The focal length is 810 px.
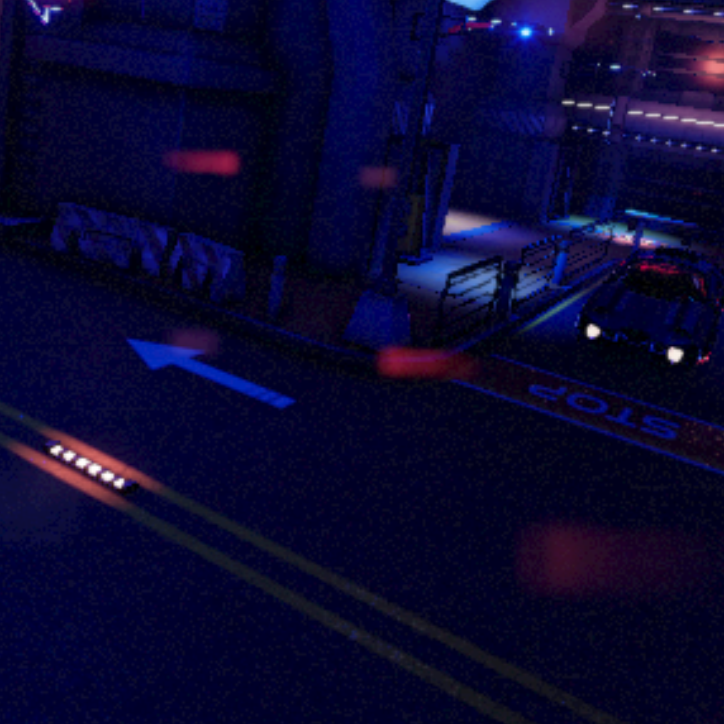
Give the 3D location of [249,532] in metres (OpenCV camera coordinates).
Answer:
(-1.10, 1.56, 7.90)

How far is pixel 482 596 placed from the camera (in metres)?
7.70

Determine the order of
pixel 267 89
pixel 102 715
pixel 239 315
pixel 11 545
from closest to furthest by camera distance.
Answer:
pixel 102 715
pixel 11 545
pixel 239 315
pixel 267 89

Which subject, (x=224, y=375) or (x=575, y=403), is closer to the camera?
(x=224, y=375)

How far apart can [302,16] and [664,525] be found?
11.8 meters

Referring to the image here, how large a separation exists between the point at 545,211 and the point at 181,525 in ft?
80.5

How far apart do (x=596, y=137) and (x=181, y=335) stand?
23.6 metres

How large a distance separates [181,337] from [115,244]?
3464 millimetres

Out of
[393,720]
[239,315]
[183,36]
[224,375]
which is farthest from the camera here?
[183,36]

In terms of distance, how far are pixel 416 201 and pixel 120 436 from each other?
5.79 meters

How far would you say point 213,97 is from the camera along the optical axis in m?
15.0

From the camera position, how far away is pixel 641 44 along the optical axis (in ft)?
98.5

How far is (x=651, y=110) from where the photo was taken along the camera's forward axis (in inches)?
1170

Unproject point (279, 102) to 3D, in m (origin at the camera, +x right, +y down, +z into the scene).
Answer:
(-1.79, -5.60, 16.62)

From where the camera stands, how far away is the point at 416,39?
707 inches

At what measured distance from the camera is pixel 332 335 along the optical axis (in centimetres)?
1316

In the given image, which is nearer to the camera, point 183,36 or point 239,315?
point 239,315

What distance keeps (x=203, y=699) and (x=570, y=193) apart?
94.3ft

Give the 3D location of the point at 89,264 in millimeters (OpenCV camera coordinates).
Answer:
(-5094, -1859, 14591)

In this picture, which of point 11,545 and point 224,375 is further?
point 224,375

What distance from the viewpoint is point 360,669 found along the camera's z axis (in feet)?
21.4

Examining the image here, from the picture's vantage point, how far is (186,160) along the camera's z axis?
1488cm

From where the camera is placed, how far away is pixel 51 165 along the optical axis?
1623cm
